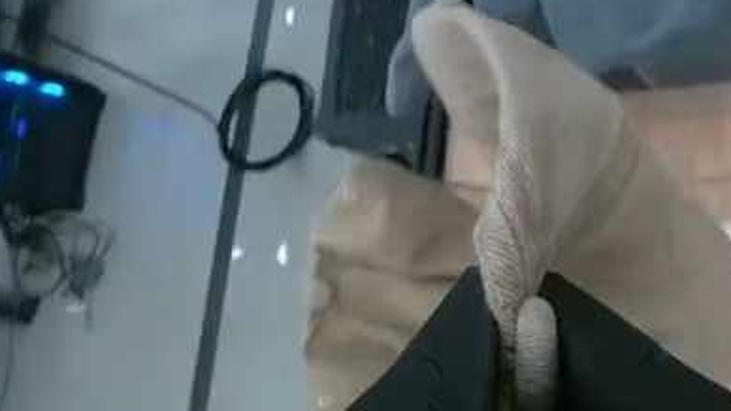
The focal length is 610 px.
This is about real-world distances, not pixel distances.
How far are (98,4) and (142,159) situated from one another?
0.78 metres

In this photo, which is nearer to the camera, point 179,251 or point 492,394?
point 492,394

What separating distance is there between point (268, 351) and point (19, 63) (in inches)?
51.69

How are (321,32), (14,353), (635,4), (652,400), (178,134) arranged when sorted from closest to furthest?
1. (652,400)
2. (635,4)
3. (321,32)
4. (178,134)
5. (14,353)

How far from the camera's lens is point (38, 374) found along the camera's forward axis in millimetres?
2212

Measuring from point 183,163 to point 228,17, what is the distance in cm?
49.1

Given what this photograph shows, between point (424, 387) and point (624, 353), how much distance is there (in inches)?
0.97

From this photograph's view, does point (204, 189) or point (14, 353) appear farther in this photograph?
point (14, 353)

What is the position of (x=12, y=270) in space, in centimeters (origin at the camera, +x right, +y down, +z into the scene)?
(-127.8, 23.5, 242.3)

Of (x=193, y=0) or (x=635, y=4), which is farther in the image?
(x=193, y=0)

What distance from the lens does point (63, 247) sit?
228.1 cm

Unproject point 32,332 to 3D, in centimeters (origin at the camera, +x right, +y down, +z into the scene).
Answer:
(-113.3, 43.7, 228.1)

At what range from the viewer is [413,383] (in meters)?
0.07

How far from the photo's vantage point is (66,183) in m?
2.24

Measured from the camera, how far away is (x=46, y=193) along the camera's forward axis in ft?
7.22

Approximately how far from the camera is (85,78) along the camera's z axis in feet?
7.96

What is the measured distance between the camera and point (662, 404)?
0.189 feet

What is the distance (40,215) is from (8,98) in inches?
17.82

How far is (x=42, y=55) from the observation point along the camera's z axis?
8.649 feet

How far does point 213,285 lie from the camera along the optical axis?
5.971 ft

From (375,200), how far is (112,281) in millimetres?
1952

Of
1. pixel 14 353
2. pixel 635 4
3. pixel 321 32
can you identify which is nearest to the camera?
pixel 635 4

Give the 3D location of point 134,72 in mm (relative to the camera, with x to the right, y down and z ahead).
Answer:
(-802, -471, 2256)
